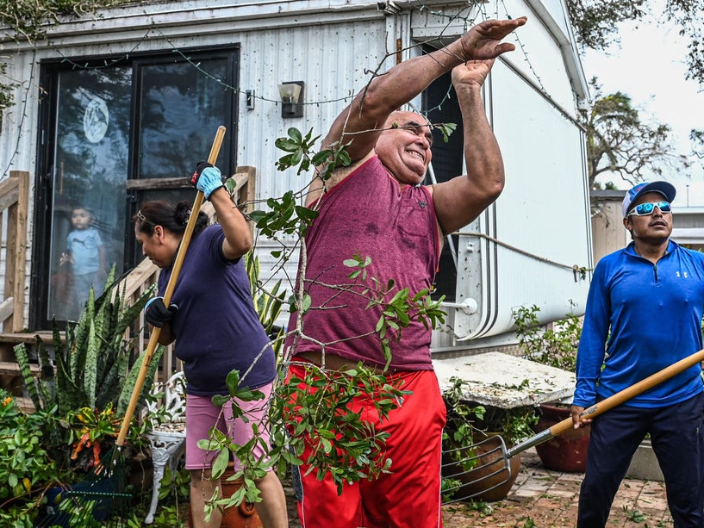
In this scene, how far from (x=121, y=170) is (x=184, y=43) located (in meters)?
1.34

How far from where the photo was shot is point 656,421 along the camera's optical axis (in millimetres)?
3803

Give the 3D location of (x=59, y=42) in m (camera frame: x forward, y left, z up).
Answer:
(8.04, 2.78, 2.11)

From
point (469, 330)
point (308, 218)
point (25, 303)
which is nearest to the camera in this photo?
point (308, 218)

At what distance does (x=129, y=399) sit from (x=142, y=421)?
18cm

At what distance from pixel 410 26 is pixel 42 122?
376 cm

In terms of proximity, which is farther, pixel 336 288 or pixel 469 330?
pixel 469 330

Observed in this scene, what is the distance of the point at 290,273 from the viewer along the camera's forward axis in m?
7.13

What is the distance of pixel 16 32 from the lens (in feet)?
25.8

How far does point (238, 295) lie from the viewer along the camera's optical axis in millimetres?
4157

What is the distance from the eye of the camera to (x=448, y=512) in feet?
17.9

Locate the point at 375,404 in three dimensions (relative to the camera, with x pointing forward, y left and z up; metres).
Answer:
(2.62, -0.07, -0.45)

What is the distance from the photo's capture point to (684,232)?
73.7 ft

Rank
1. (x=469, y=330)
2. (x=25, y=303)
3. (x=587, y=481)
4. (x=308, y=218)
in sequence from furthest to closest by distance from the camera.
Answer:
1. (x=25, y=303)
2. (x=469, y=330)
3. (x=587, y=481)
4. (x=308, y=218)

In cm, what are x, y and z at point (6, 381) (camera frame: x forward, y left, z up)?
(713, 292, -99)

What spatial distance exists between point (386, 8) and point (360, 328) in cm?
445

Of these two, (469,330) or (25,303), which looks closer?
(469,330)

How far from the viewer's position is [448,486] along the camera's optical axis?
17.6ft

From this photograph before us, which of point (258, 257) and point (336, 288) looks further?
point (258, 257)

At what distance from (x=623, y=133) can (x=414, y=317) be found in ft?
115

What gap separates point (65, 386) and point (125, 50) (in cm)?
389

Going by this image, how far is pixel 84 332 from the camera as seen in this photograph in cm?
538

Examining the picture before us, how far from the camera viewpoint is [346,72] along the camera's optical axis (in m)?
7.03
